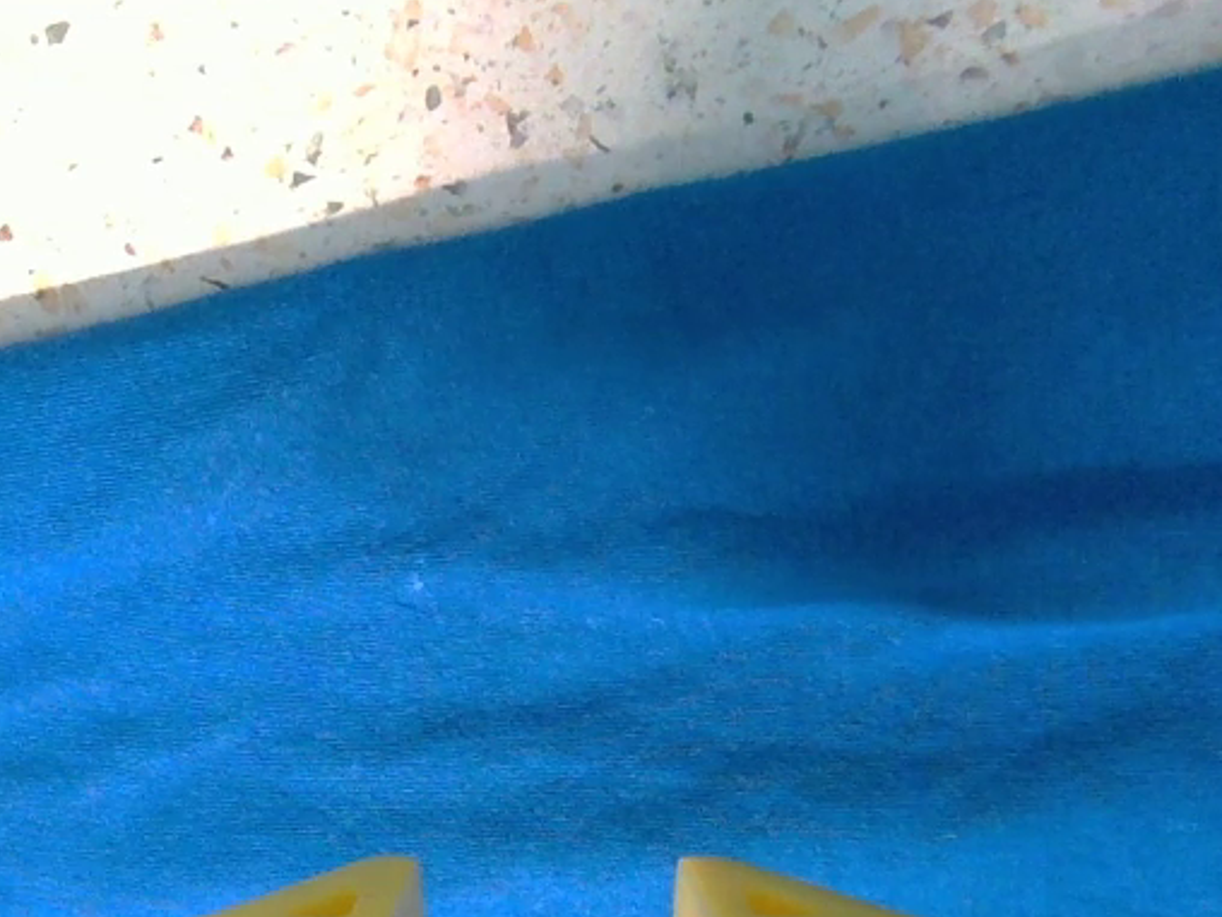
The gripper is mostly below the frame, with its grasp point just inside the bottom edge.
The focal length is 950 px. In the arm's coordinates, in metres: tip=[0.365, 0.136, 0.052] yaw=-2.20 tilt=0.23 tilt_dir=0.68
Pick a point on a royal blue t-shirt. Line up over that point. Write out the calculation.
Royal blue t-shirt: at (821, 521)
Where the gripper would land: (604, 706)
Offset right in the image ≈ 0.025 m
Offset up in the image ≈ 0.029 m
Image right, in the arm's axes = (cos(yaw), sin(yaw)) = (cos(-2.20), sin(-2.20)) = (-0.589, -0.808)
Image up, in the arm's axes = (-sin(yaw), cos(yaw)) = (0.808, -0.589)
Move = offset right × image right + offset up × image up = 0.025 × (-0.589, -0.808) + 0.029 × (0.808, -0.589) = (0.009, -0.037) m
Goal = tip + move = (0.365, 0.136) + (0.009, -0.037) = (0.374, 0.099) m
Distance to move = √(0.009² + (-0.037)²) = 0.038 m
Lined up before the move (within 0.02 m)? 0.038 ≥ 0.02, so no
